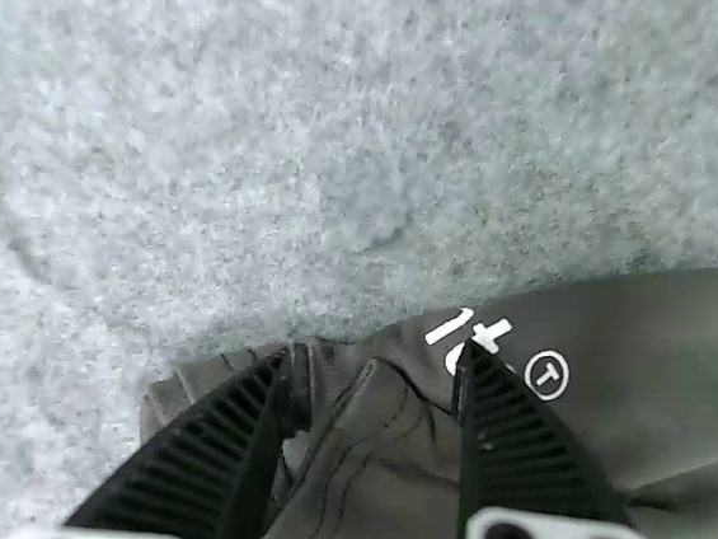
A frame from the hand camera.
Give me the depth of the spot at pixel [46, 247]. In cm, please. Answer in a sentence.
The distance from the camera to the spot at pixel [46, 247] is 14.5 cm.
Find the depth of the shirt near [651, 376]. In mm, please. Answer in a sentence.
In this image, the depth of the shirt near [651, 376] is roughly 147 mm.
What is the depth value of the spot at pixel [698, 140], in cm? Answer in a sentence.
Measured from the camera, the spot at pixel [698, 140] is 14.8 cm away.
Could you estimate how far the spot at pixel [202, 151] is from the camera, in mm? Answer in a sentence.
The camera is separated from the spot at pixel [202, 151] by 140 mm.
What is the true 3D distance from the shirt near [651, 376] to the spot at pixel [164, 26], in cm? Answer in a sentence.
Going straight from the shirt near [651, 376] to the spot at pixel [164, 26] covers 14.3 cm.
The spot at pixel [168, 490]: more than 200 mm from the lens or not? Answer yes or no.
no
